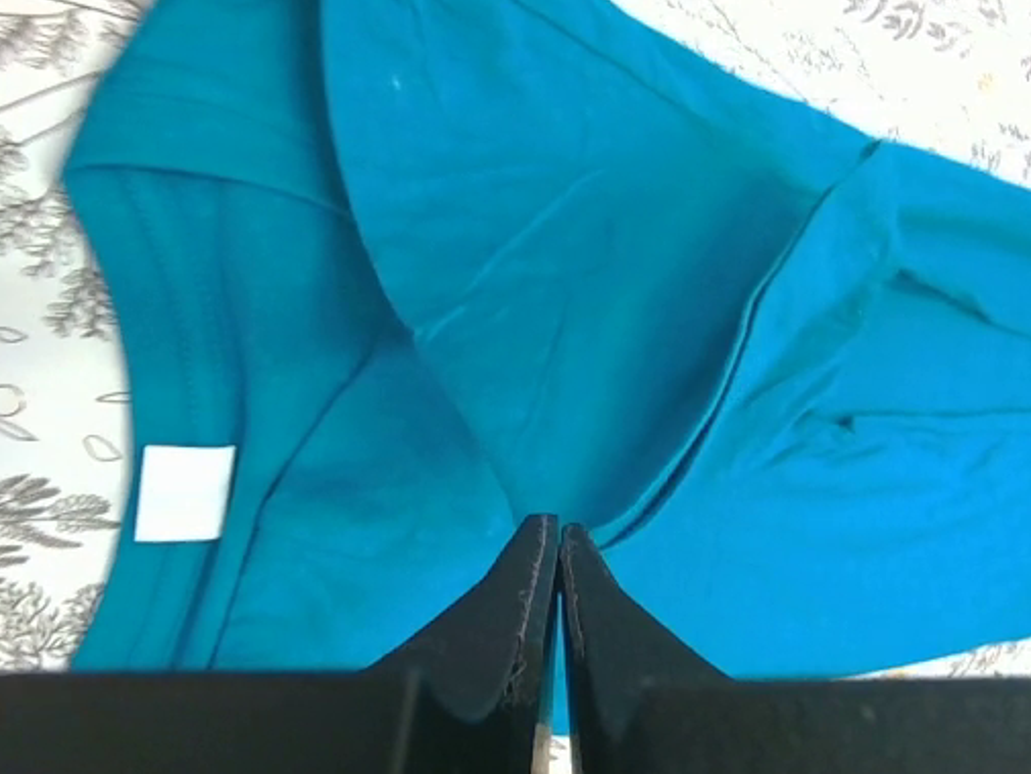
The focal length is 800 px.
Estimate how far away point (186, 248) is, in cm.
20.3
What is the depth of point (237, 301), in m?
0.21
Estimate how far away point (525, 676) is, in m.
0.08
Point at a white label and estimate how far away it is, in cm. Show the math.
Pixel: (184, 482)
Edge pixels: (184, 448), (184, 540)
Size in the image = 540 − 448 = 92 px
Physical size ≈ 2.4 cm
Distance from the camera = focal length × physical size ÷ size in the image = 800 × 2.4 ÷ 92 = 20.9 cm
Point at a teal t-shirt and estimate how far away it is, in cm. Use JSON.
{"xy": [452, 248], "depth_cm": 23.8}
